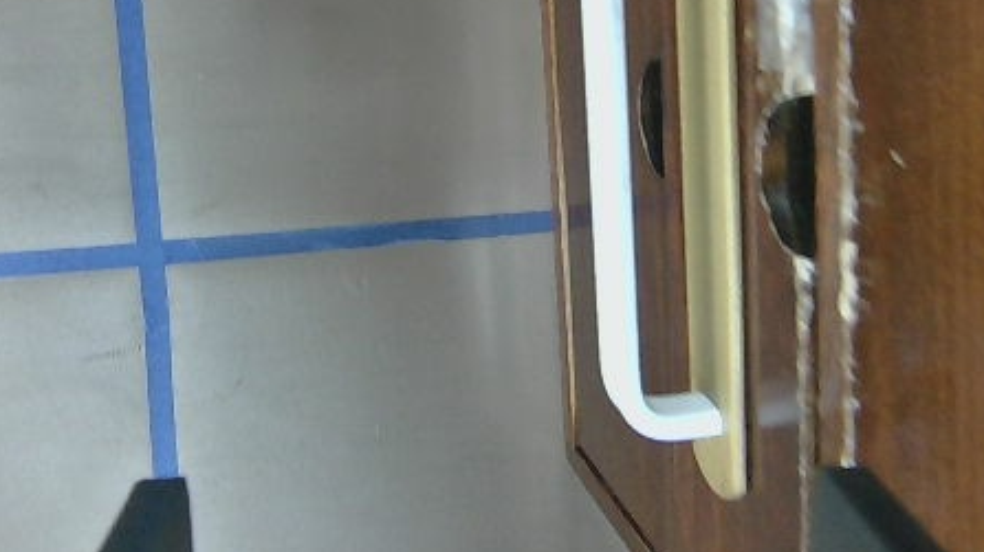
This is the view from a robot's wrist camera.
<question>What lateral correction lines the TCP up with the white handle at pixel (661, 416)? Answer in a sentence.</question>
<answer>The arm's lateral step to align the jaws with the white handle at pixel (661, 416) is 2.2 in right.</answer>
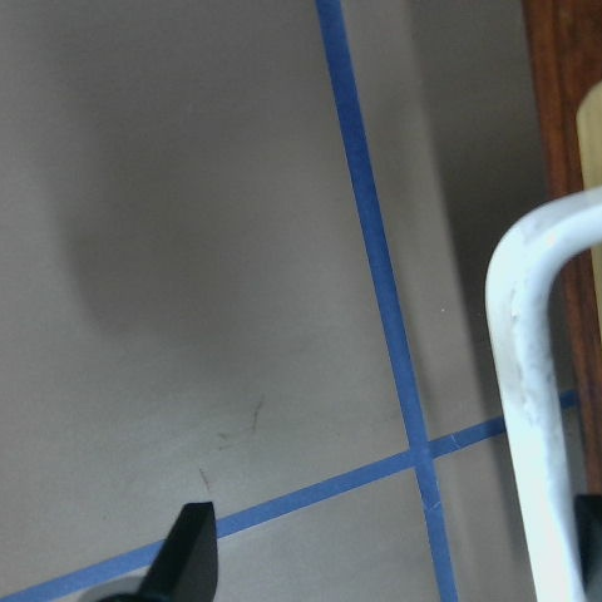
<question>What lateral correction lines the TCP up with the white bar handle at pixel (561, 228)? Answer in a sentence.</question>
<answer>The arm's lateral step to align the jaws with the white bar handle at pixel (561, 228) is 1.3 in right.</answer>
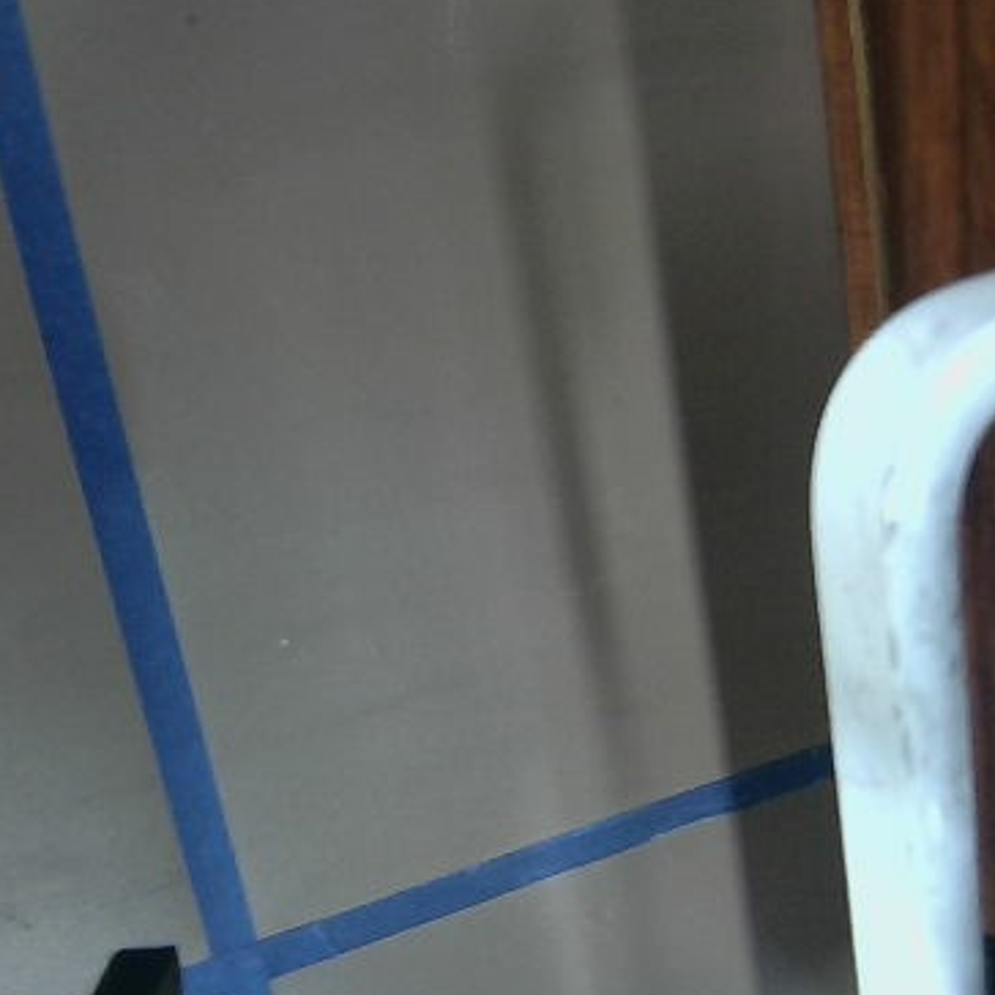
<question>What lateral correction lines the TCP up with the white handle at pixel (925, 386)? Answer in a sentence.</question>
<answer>The arm's lateral step to align the jaws with the white handle at pixel (925, 386) is 1.3 in right.</answer>
